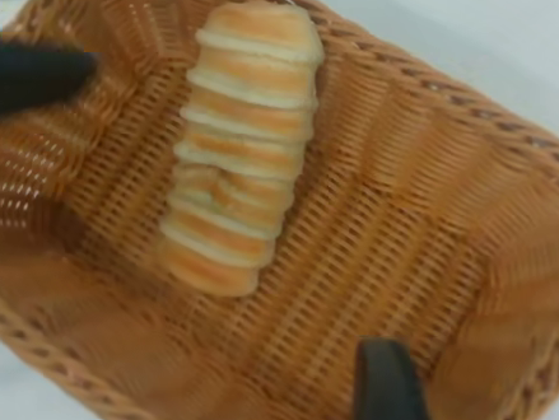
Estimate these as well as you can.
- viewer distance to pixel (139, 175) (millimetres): 426
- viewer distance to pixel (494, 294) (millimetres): 394
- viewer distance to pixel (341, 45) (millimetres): 360
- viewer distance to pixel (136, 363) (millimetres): 361
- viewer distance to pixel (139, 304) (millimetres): 406
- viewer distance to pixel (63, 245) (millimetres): 421
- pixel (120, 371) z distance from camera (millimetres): 347
